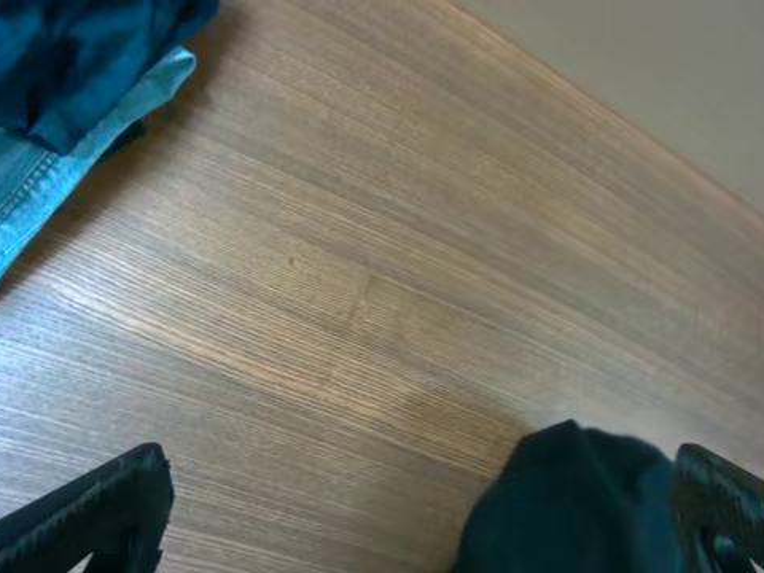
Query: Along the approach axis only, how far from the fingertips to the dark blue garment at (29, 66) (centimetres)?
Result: Something like 18.6 centimetres.
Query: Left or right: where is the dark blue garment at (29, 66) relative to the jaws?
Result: The dark blue garment at (29, 66)? left.
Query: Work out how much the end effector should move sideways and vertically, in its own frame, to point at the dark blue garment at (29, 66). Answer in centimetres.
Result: Move 18.2 centimetres left and 6.0 centimetres up.
